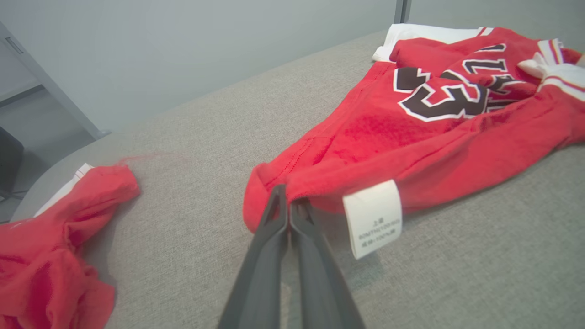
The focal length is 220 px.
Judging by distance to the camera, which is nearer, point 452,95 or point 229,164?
point 452,95

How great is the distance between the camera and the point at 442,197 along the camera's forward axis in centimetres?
15.0

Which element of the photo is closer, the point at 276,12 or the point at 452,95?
the point at 452,95

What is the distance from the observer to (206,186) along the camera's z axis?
8.29 inches

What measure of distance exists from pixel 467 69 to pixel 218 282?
0.256 m

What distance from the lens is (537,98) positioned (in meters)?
0.166

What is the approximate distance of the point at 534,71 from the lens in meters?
0.179

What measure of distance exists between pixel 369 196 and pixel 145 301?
169mm

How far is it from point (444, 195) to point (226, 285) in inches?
6.29

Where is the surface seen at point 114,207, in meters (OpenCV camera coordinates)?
(-0.163, 0.045, 0.206)

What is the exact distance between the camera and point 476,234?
0.145 metres

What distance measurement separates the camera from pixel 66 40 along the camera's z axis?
17.57 inches

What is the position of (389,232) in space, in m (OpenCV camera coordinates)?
(0.045, 0.033, 0.101)

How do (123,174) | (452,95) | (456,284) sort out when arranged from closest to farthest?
(456,284) < (452,95) < (123,174)

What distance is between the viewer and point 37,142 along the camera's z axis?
1187mm

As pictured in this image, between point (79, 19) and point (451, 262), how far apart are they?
698mm

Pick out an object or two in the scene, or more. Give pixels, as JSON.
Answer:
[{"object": "garment", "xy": [434, 137]}]

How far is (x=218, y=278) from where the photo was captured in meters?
0.155
